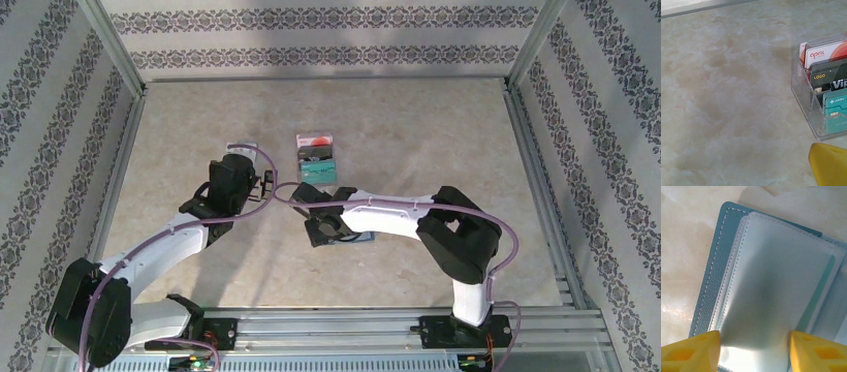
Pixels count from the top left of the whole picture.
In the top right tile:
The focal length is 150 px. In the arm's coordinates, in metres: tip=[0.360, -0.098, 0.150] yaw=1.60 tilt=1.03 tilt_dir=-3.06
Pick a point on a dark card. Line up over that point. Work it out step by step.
Dark card: at (837, 73)
Spot straight below the gripper: (741, 172)
Offset right in the image: about 0.134 m
Offset up in the image: about 0.113 m
Image right, in the arm's axes = (cos(yaw), sin(yaw)) = (cos(1.60), sin(1.60)) = (-0.029, 1.000)
Image up, in the arm's axes = (-sin(yaw), cos(yaw)) = (-1.000, -0.029)
Move = offset right * image right + offset up * image up = 0.134 * (-0.029, 1.000) + 0.113 * (-1.000, -0.029) = (-0.117, 0.131) m
Goal = tip + move = (0.360, -0.098) + (-0.117, 0.131) = (0.243, 0.033) m
Distance to move = sqrt((-0.117)^2 + 0.131^2) = 0.176 m
Lined up to begin with (within 0.02 m)? 0.176 >= 0.02, so no
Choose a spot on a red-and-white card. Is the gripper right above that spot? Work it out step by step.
Red-and-white card: at (835, 50)
Spot straight below the gripper: (741, 172)
Offset right in the image: about 0.134 m
Offset up in the image: about 0.141 m
Image right, in the arm's axes = (cos(yaw), sin(yaw)) = (cos(1.60), sin(1.60)) = (-0.029, 1.000)
Image up, in the arm's axes = (-sin(yaw), cos(yaw)) = (-1.000, -0.029)
Move = offset right * image right + offset up * image up = 0.134 * (-0.029, 1.000) + 0.141 * (-1.000, -0.029) = (-0.145, 0.130) m
Goal = tip + move = (0.360, -0.098) + (-0.145, 0.130) = (0.215, 0.032) m
Distance to move = sqrt((-0.145)^2 + 0.130^2) = 0.195 m
Lined up (within 0.02 m)? 0.195 >= 0.02, so no
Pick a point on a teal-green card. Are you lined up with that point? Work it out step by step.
Teal-green card: at (843, 112)
Spot straight below the gripper: (741, 172)
Offset right in the image: about 0.139 m
Offset up in the image: about 0.068 m
Image right, in the arm's axes = (cos(yaw), sin(yaw)) = (cos(1.60), sin(1.60)) = (-0.029, 1.000)
Image up, in the arm's axes = (-sin(yaw), cos(yaw)) = (-1.000, -0.029)
Move = offset right * image right + offset up * image up = 0.139 * (-0.029, 1.000) + 0.068 * (-1.000, -0.029) = (-0.072, 0.137) m
Goal = tip + move = (0.360, -0.098) + (-0.072, 0.137) = (0.288, 0.039) m
Distance to move = sqrt((-0.072)^2 + 0.137^2) = 0.155 m
Lined up (within 0.02 m)? 0.155 >= 0.02, so no
